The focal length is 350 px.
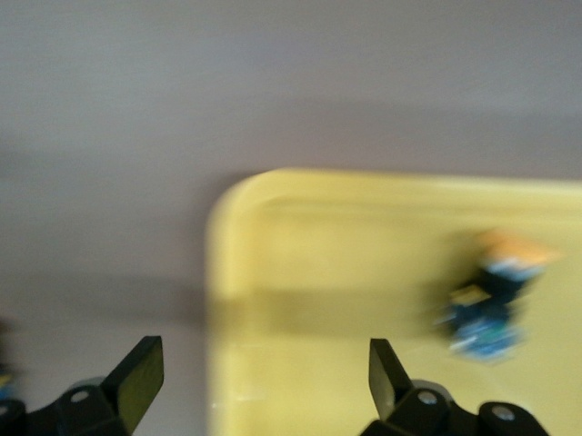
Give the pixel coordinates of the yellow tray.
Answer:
(345,254)

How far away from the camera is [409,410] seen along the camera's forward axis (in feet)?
0.327

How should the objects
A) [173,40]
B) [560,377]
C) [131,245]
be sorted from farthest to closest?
[560,377]
[131,245]
[173,40]

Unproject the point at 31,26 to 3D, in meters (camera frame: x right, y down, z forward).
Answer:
(-0.144, -0.106, 0.192)

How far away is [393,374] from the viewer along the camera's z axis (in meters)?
0.118

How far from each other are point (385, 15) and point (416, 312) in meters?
0.186

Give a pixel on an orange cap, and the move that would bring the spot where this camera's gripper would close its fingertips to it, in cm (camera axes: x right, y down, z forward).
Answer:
(513, 248), offset (14.9, -4.1, 5.6)

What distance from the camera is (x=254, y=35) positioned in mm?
197

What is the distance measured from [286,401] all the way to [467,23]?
0.271 metres

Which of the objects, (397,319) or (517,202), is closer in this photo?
(517,202)

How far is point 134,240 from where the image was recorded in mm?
221

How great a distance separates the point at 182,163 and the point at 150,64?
0.058m

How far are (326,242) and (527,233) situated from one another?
0.436 ft

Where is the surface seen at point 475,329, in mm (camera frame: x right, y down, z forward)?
(113, 69, 218)

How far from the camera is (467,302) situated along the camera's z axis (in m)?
0.224

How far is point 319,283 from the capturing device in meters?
0.231

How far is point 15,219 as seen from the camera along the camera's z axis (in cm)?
21.4

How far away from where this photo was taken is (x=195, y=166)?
212 millimetres
